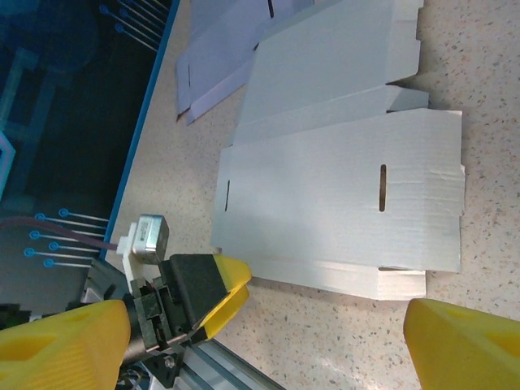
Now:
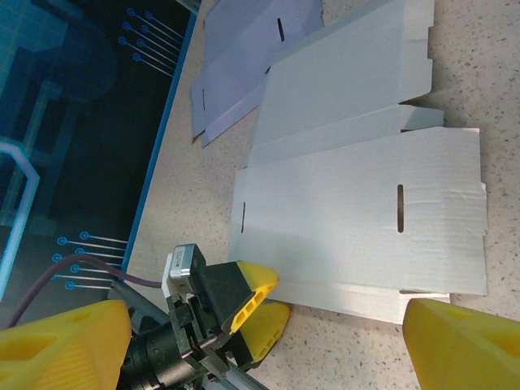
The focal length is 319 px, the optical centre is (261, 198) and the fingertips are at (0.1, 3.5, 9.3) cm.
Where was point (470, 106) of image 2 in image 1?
[454, 89]
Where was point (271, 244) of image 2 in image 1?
[254, 223]
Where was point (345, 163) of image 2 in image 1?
[331, 143]
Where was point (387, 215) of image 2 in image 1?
[369, 195]
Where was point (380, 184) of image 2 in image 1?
[364, 163]
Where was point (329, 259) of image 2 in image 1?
[311, 238]
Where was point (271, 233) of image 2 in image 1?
[255, 211]
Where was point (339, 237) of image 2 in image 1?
[322, 216]
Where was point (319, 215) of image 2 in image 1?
[303, 194]
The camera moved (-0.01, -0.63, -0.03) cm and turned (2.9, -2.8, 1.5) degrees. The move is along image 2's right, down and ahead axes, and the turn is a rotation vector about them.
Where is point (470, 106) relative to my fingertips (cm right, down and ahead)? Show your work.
Same point in image 1: (454, 89)
Lens distortion: small
Without the rotation = (454, 89) rotated by (-2.9, 2.8, -1.5) degrees = (470, 98)
Shift in y = 98 - 106 = -8 px, too small to triangulate
Depth by eye ~ 26.4 cm
Right of the camera ~ 17.5 cm
Down from the camera ~ -7.7 cm
Offset = (right, down, depth) - fingertips = (17.5, -7.7, 26.4) - (0.1, 3.5, 9.3) = (17.4, -11.2, 17.1) cm
Would closing now pinch that exact spot? no
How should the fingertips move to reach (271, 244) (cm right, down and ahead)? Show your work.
Same point in image 1: (254, 223)
Lens distortion: small
Without the rotation = (254, 223) rotated by (-2.9, 2.8, -1.5) degrees = (270, 239)
Shift in y = 239 - 244 = -5 px, too small to triangulate
Depth by eye ~ 35.8 cm
Right of the camera = (x - centre x) * depth / focal length = (271 - 261) * 35.8 / 319 = 1.1 cm
Down from the camera = (y - centre y) * depth / focal length = (244 - 198) * 35.8 / 319 = 5.2 cm
Offset = (right, down, depth) - fingertips = (1.1, 5.2, 35.8) - (0.1, 3.5, 9.3) = (1.0, 1.7, 26.5) cm
Would closing now pinch that exact spot? no
